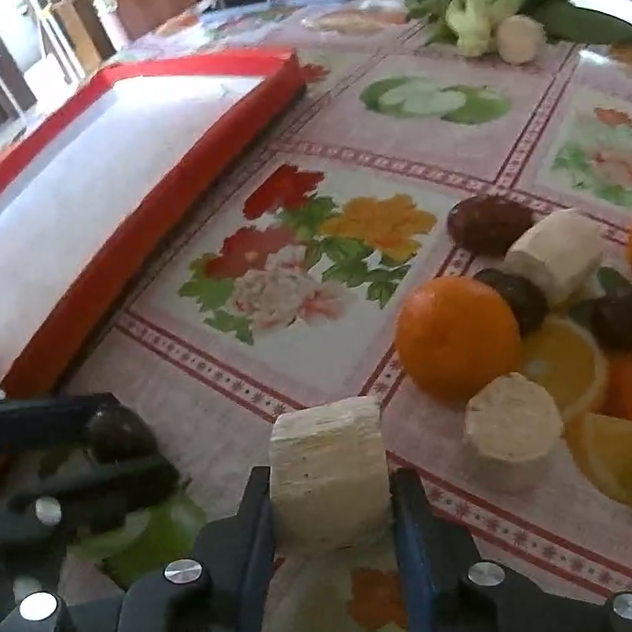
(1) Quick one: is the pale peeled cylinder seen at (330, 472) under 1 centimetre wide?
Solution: No
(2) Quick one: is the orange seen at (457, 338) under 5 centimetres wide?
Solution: Yes
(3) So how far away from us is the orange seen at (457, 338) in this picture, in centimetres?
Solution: 12.3 centimetres.
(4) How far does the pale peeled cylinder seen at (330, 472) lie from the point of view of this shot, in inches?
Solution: Roughly 4.1 inches from the viewpoint.
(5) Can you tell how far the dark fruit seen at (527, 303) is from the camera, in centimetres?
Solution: Roughly 14.1 centimetres from the viewpoint.
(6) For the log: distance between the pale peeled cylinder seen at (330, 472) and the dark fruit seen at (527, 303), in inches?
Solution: I get 3.3 inches.
